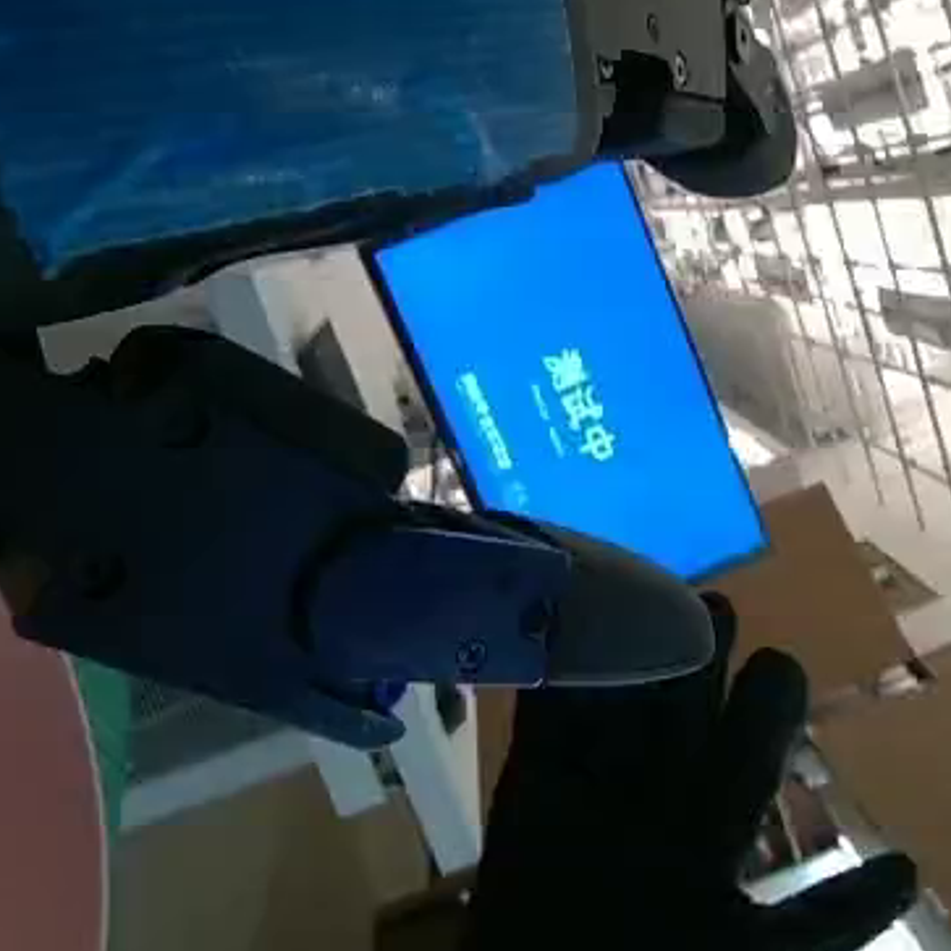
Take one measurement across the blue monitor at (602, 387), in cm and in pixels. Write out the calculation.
Actual size ~ 32.5 cm
Edges: (454, 447), (693, 352)
Apparent size = sqrt((693 - 454)**2 + (447 - 352)**2) = 257 px
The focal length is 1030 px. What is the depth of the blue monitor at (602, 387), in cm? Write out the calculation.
Depth = focal length * actual size / apparent size = 1030 * 32.5 / 257 = 130.3 cm
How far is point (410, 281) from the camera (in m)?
1.248
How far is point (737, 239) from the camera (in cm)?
617.6
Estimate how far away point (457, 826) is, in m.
1.126
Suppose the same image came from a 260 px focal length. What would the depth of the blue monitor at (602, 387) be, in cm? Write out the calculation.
Depth = focal length * actual size / apparent size = 260 * 32.5 / 257 = 32.9 cm
